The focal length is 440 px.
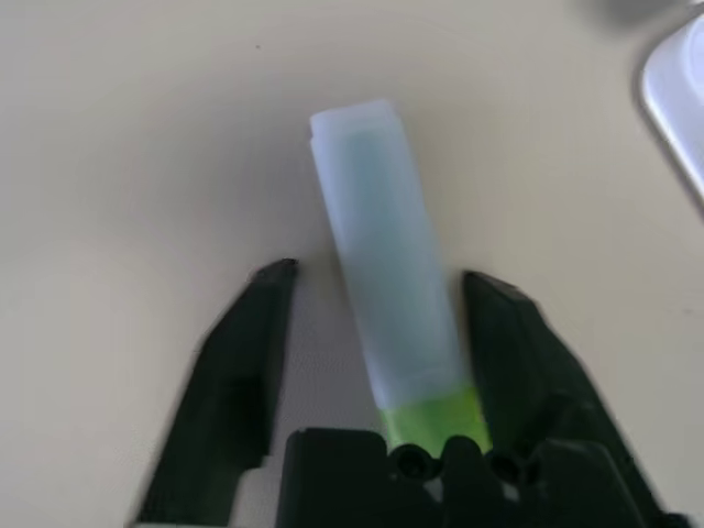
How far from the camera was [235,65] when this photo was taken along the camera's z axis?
0.384 ft

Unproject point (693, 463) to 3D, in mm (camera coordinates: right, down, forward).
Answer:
(92, 53, 116)

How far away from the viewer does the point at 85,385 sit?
0.375 ft

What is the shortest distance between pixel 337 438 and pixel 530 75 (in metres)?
0.11

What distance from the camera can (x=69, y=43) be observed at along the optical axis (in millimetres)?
116

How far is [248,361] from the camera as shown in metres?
0.08

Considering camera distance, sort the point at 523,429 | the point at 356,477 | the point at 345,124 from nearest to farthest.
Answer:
the point at 356,477 → the point at 523,429 → the point at 345,124

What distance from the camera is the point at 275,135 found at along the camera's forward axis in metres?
0.12

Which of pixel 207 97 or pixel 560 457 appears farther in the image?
pixel 207 97

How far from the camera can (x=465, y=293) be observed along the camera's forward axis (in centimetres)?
11.4

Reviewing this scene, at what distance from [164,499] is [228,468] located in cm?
1.5

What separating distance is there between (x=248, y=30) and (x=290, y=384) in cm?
9.7

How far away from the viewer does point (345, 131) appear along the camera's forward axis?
110 millimetres

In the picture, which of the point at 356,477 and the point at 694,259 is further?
the point at 694,259

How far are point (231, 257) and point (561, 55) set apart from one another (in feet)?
0.35

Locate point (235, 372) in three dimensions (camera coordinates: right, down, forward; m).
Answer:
(-0.021, 0.019, 0.079)

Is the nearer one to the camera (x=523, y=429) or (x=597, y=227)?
(x=523, y=429)

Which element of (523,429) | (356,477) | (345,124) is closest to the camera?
(356,477)

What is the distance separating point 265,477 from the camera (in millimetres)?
112

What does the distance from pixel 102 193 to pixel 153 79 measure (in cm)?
3.3

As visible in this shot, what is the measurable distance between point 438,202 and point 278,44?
0.06 meters

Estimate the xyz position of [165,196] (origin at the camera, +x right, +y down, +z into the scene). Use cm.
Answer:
(-4.9, -1.8, 11.4)

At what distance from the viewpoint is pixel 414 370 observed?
100 mm
